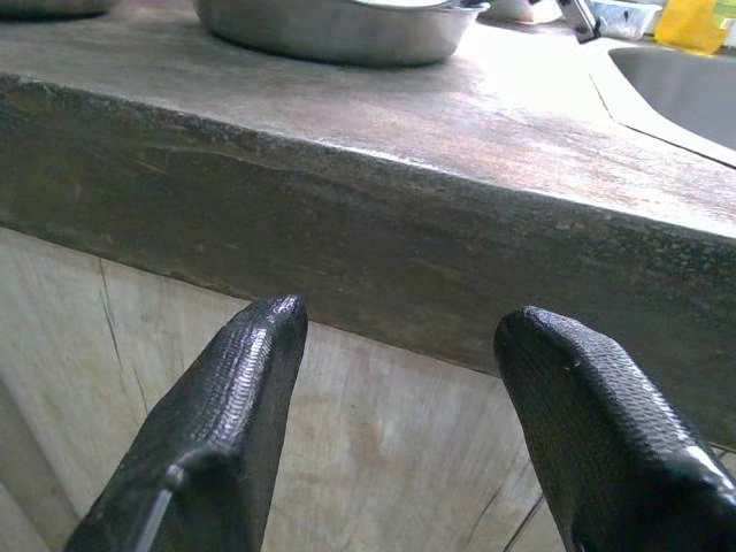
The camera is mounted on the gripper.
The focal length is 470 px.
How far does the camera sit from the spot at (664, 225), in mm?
134 millimetres.

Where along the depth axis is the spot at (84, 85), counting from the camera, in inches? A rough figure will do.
7 inches.

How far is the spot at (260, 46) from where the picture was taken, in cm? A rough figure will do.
26 centimetres.

